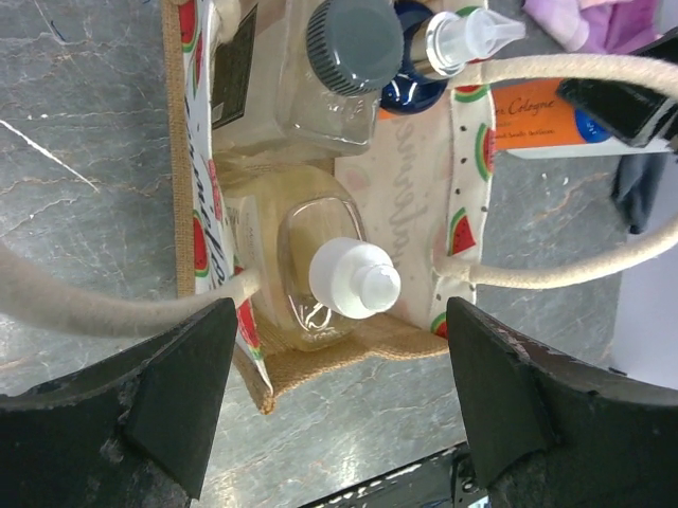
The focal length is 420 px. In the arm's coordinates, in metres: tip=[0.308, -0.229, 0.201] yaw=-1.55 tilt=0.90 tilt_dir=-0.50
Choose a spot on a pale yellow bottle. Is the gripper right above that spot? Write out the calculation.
Pale yellow bottle: pixel (328, 279)
Going straight down, the gripper lands at: (321, 299)
Error right in the image: about 0.002 m
Error up in the image: about 0.008 m
Image right, in the arm's axes = (cos(yaw), sin(yaw)) = (cos(-1.55), sin(-1.55)) = (0.021, -1.000)
Image up, in the arm's axes = (-sin(yaw), cos(yaw)) = (1.000, 0.021)
Move = error right * image right + error up * image up = 0.002 * (0.021, -1.000) + 0.008 * (1.000, 0.021) = (0.008, -0.002) m
Target = tip + move = (0.308, -0.229) + (0.008, -0.002) = (0.316, -0.231) m
Length of the move = sqrt(0.008^2 + (-0.002)^2) = 0.008 m
Lined up (within 0.02 m)? 0.008 < 0.02, so yes
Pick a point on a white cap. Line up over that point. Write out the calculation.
White cap: pixel (354, 279)
Going straight down, the gripper lands at: (321, 299)
Error right in the image: about 0.008 m
Error up in the image: about 0.009 m
Image right, in the arm's axes = (cos(yaw), sin(yaw)) = (cos(-1.55), sin(-1.55)) = (0.021, -1.000)
Image up, in the arm's axes = (-sin(yaw), cos(yaw)) = (1.000, 0.021)
Move = error right * image right + error up * image up = 0.008 * (0.021, -1.000) + 0.009 * (1.000, 0.021) = (0.009, -0.008) m
Target = tip + move = (0.308, -0.229) + (0.009, -0.008) = (0.317, -0.237) m
Length of the move = sqrt(0.009^2 + (-0.008)^2) = 0.012 m
Lined up before the move (within 0.02 m)? 0.012 < 0.02, so yes
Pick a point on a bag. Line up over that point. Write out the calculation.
Bag: pixel (271, 367)
Going straight down, the gripper lands at: (321, 299)
Error right in the image: about -0.008 m
Error up in the image: about -0.038 m
Image right, in the arm's axes = (cos(yaw), sin(yaw)) = (cos(-1.55), sin(-1.55)) = (0.021, -1.000)
Image up, in the arm's axes = (-sin(yaw), cos(yaw)) = (1.000, 0.021)
Move = error right * image right + error up * image up = -0.008 * (0.021, -1.000) + (-0.038) * (1.000, 0.021) = (-0.038, 0.007) m
Target = tip + move = (0.308, -0.229) + (-0.038, 0.007) = (0.270, -0.222) m
Length of the move = sqrt((-0.038)^2 + 0.007^2) = 0.039 m
Lined up before the move (within 0.02 m)? 0.039 >= 0.02, so no
